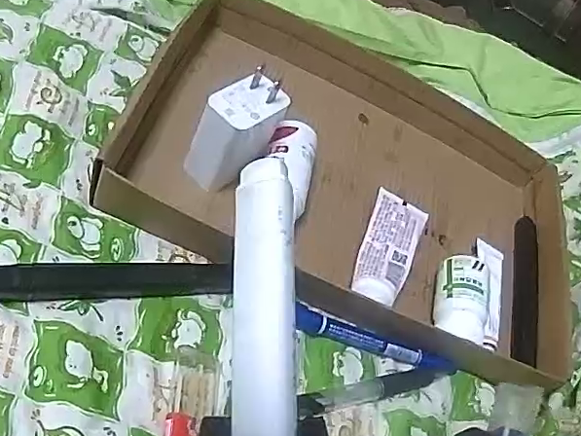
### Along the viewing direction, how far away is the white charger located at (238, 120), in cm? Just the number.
29.8

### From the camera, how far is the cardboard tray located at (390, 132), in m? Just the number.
0.433

